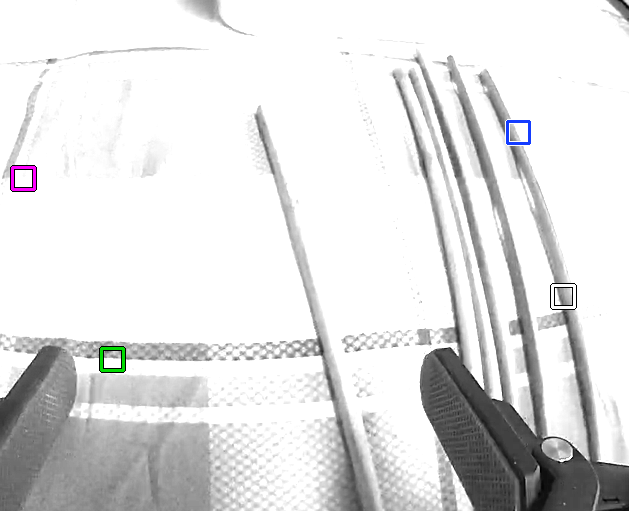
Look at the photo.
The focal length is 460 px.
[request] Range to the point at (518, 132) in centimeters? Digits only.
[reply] 23.8
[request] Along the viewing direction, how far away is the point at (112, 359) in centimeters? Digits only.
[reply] 14.5
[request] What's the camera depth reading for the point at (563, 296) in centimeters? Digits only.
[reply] 18.9
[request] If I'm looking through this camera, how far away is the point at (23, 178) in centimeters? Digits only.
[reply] 17.6
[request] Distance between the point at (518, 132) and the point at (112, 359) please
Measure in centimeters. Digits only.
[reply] 23.2
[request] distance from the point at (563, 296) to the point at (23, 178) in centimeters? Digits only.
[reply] 24.9
